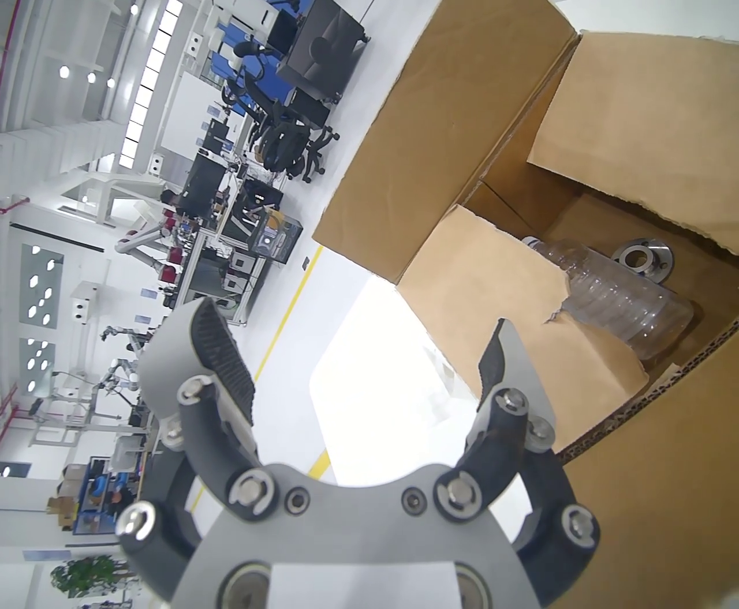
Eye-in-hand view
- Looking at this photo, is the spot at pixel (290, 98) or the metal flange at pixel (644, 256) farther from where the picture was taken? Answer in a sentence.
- Of the spot at pixel (290, 98) and the metal flange at pixel (644, 256), the one farther from the camera is the spot at pixel (290, 98).
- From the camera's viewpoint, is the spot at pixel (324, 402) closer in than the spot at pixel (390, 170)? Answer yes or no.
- no
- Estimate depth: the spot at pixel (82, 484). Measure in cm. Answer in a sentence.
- In camera coordinates, the spot at pixel (82, 484) has a depth of 395.4 cm.
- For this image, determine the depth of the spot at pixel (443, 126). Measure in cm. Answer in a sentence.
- The depth of the spot at pixel (443, 126) is 26.2 cm.
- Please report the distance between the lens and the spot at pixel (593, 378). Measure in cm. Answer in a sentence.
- The distance from the camera to the spot at pixel (593, 378) is 16.9 cm.
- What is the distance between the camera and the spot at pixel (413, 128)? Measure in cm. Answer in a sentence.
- Seen from the camera, the spot at pixel (413, 128) lies at a depth of 26.0 cm.
